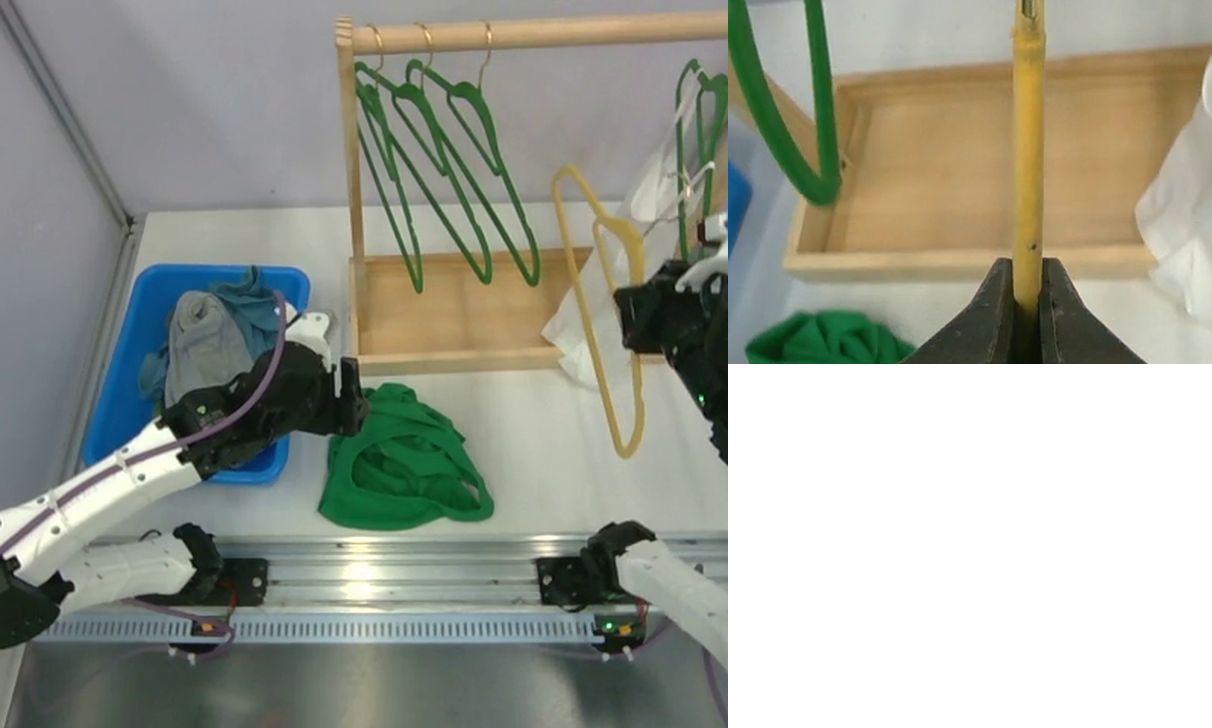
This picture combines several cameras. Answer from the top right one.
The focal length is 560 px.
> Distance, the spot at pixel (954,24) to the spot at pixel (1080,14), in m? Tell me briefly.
0.17m
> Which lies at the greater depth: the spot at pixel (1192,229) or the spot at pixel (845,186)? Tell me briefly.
Probably the spot at pixel (845,186).
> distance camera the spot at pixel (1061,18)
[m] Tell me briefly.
Maybe 0.70m.
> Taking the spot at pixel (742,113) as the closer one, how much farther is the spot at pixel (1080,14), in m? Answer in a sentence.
The spot at pixel (1080,14) is 0.19m farther back.
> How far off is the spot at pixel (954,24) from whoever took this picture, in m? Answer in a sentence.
It's about 0.74m away.
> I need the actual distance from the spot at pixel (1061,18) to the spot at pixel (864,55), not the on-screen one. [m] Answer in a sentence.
It's about 0.26m.
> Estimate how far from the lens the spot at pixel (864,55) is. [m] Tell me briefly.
0.76m or so.
